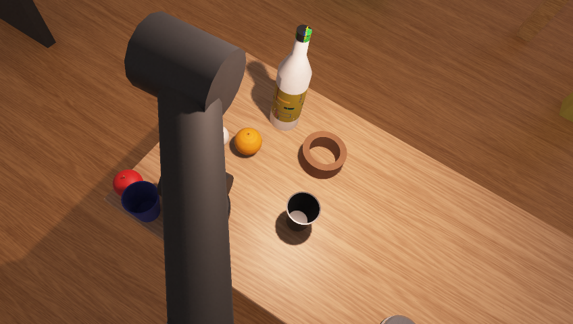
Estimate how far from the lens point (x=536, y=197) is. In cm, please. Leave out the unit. 200.7
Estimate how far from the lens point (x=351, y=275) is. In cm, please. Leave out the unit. 79.9
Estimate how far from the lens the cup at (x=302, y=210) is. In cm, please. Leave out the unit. 84.4
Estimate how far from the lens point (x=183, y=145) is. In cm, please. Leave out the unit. 40.3
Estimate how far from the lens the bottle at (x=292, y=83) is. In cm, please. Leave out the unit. 78.5
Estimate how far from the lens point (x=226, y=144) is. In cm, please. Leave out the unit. 90.8
